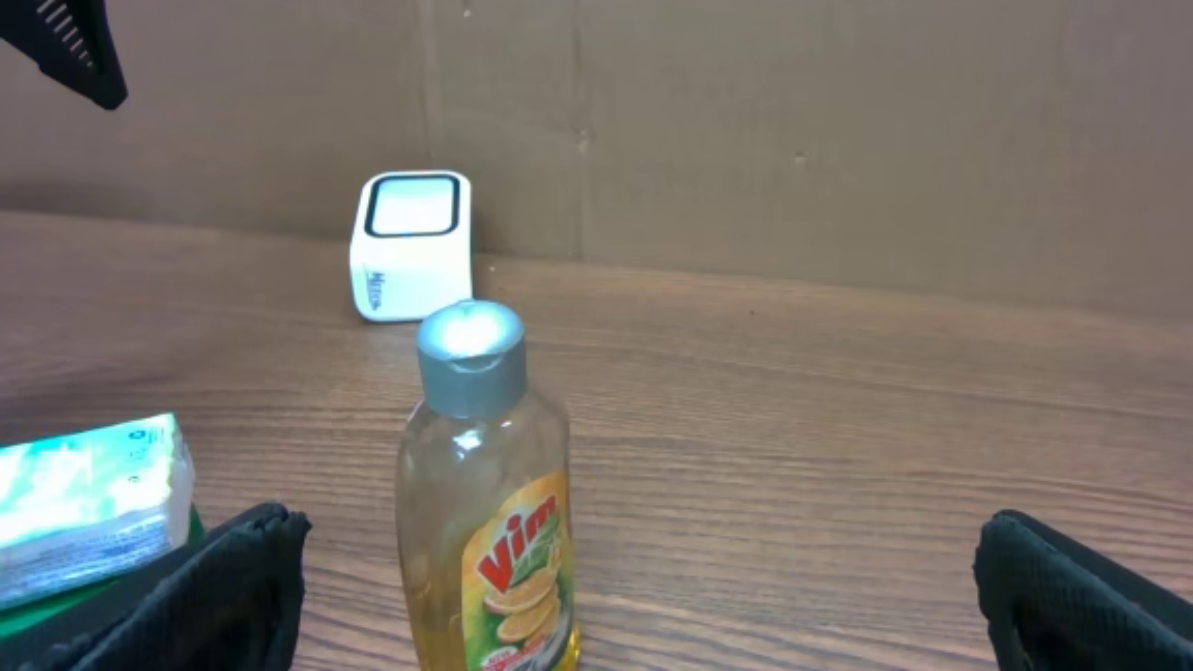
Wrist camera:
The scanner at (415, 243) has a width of 8.9 cm.
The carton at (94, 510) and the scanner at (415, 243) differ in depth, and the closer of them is the carton.
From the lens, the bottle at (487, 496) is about 19.9 cm away.
